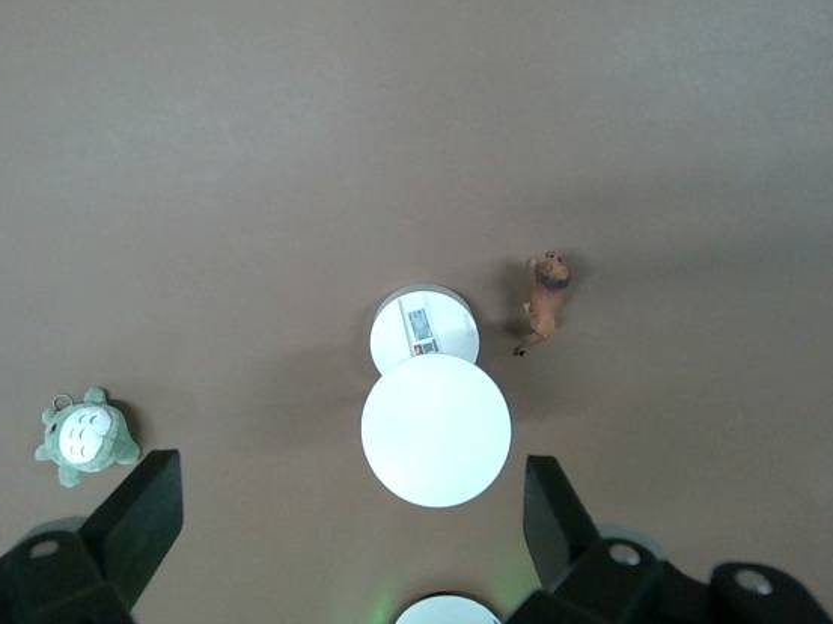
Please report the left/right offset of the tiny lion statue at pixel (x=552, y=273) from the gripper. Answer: About 6.6 inches right.
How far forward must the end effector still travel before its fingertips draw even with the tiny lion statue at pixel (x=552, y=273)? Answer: Something like 16.2 inches.
